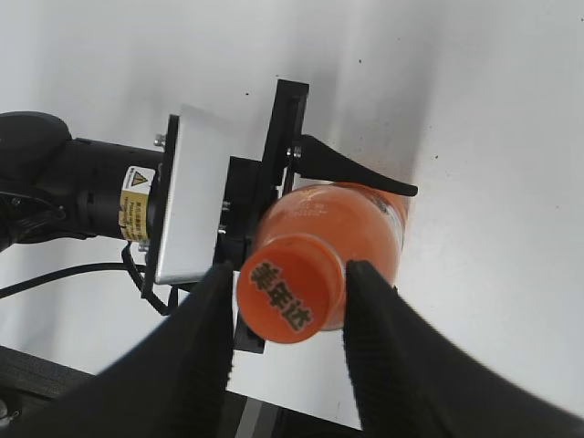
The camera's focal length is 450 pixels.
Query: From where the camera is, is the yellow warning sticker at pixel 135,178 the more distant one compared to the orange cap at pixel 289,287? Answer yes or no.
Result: Yes.
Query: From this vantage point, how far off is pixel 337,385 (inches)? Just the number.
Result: 15.0
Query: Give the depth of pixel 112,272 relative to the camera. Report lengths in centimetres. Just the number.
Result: 42.6
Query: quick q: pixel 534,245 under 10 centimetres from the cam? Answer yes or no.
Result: No.
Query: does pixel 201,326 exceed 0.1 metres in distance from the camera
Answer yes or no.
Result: No.
